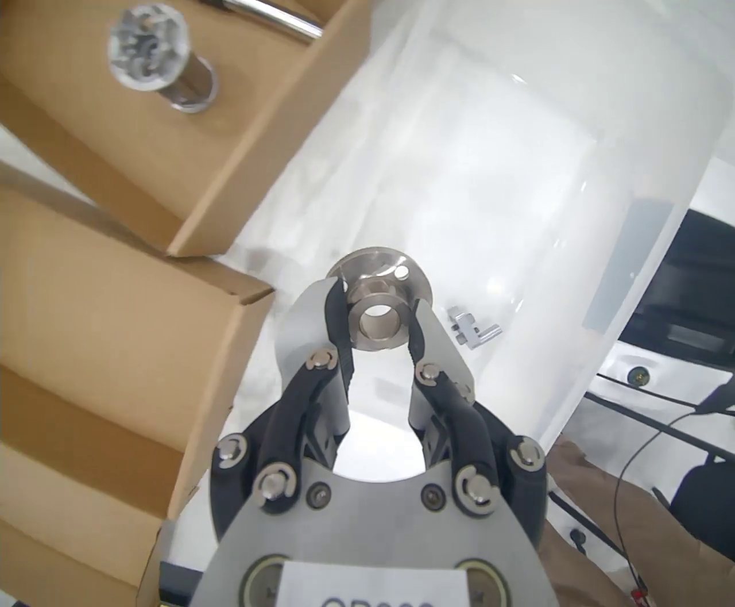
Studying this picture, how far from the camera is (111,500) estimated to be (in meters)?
0.209

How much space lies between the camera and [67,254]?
0.753 ft

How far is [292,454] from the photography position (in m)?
0.067

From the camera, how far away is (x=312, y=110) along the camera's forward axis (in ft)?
0.638

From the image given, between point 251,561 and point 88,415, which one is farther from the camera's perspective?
point 88,415

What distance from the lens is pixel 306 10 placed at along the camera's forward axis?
0.660 ft

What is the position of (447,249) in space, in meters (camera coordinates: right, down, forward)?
(0.078, -0.050, 0.249)

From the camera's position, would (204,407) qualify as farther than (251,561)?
Yes

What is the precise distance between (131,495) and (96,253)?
0.691ft

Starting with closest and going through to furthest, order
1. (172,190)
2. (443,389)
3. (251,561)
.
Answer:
(251,561), (443,389), (172,190)

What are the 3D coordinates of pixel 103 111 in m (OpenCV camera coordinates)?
(-0.217, -0.162, 0.210)

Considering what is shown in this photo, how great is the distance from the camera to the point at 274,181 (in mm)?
223

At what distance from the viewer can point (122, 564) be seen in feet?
0.797

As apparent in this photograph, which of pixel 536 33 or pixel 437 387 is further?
pixel 536 33

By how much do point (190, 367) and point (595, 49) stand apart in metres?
0.470

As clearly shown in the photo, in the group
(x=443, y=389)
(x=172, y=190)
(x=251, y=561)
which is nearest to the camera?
(x=251, y=561)

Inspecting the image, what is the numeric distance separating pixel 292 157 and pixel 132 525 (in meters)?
0.344

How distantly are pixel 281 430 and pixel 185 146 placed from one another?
256mm

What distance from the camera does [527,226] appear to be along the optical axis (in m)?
0.246

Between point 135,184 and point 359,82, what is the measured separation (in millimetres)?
203

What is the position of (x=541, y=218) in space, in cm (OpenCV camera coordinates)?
(16.5, -7.8, 24.5)

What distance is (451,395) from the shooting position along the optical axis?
84 millimetres
